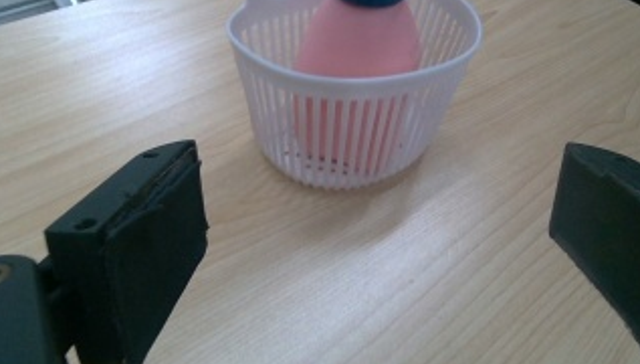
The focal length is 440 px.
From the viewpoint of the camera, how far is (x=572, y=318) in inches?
9.34

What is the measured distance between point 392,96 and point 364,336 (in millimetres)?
125

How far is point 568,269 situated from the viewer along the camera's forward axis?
0.26 meters

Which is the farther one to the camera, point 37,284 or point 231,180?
point 231,180

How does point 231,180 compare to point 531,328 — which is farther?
point 231,180

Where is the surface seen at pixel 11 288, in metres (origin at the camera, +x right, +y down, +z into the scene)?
(-0.044, 0.015, 0.065)

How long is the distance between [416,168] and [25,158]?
0.841ft

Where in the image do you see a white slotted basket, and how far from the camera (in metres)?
[352,136], 0.237 metres

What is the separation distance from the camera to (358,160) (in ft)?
0.84

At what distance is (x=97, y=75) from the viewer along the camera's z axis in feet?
1.13

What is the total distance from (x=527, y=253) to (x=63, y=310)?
0.834 feet

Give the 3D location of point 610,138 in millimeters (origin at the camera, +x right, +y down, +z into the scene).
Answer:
(225, -34, 322)

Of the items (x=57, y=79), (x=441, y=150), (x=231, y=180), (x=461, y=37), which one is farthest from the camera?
(x=57, y=79)

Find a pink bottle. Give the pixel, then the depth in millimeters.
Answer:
(360, 35), 215 millimeters

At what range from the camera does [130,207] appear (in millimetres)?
77

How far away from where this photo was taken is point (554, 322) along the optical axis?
0.773 ft

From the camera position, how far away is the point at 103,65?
35.1cm

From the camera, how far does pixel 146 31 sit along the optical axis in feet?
1.25

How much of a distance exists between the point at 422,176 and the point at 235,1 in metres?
0.25
